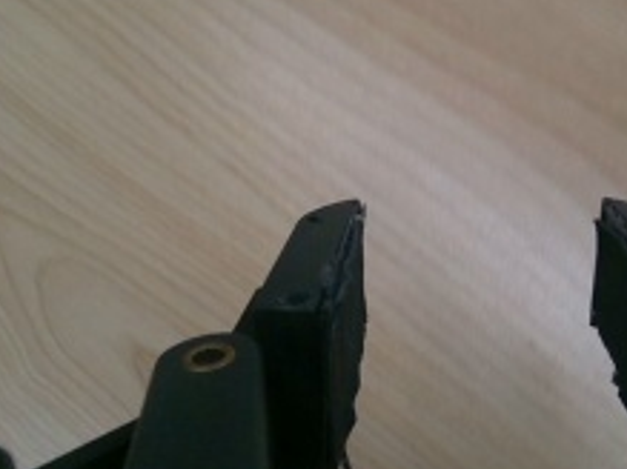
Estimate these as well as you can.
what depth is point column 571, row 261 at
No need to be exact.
16 centimeters

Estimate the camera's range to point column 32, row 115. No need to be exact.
22 centimeters

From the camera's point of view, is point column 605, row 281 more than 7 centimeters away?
yes

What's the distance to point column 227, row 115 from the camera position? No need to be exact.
20 centimeters

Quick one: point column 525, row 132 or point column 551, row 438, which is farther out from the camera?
point column 525, row 132

